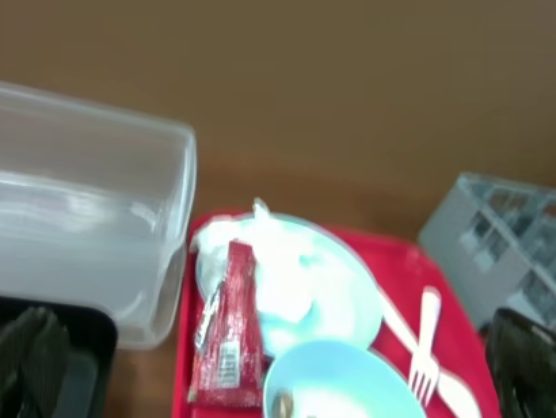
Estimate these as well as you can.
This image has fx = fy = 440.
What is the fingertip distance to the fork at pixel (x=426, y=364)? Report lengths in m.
0.345 m from the fingertips.
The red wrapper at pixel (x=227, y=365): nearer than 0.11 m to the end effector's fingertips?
nope
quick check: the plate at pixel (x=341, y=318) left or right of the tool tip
Pretty sure it's right.
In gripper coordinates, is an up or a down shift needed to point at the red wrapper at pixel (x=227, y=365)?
You'd move down.
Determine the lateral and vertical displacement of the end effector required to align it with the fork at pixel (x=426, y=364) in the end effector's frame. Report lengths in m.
Move 0.131 m right and 0.247 m down.
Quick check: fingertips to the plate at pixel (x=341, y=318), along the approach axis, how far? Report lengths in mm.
Roughly 251 mm.
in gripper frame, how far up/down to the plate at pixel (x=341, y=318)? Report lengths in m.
Shift 0.240 m down.
